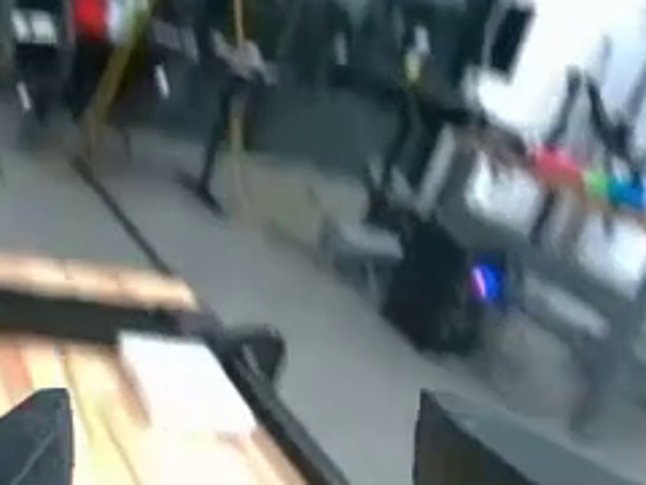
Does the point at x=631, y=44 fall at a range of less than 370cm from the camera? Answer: No.
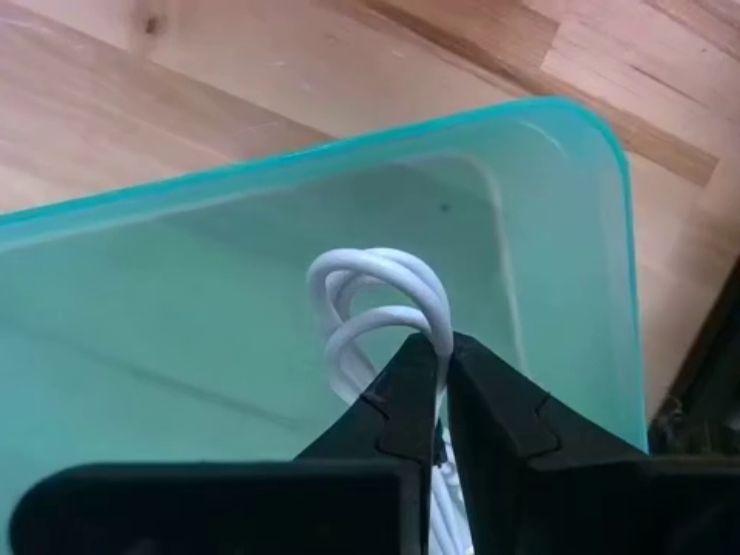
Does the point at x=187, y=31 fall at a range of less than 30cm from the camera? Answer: Yes.
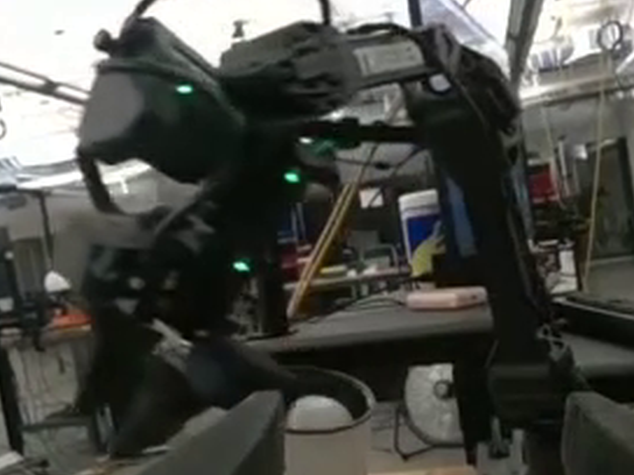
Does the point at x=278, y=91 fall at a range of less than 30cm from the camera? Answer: No.
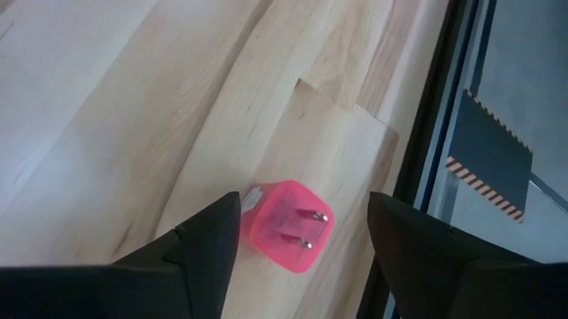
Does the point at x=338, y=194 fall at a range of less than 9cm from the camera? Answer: No.
